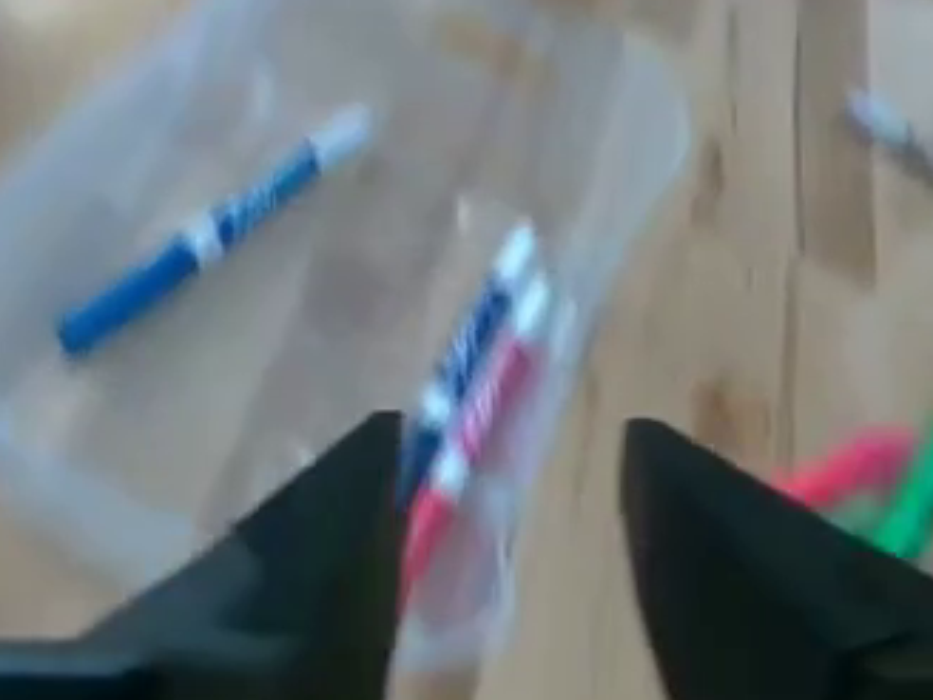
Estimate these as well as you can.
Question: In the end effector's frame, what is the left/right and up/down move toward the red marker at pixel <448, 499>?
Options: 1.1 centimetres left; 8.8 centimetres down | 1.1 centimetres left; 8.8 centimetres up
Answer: 1.1 centimetres left; 8.8 centimetres down

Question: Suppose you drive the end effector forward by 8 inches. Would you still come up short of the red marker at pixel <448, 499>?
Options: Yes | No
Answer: No

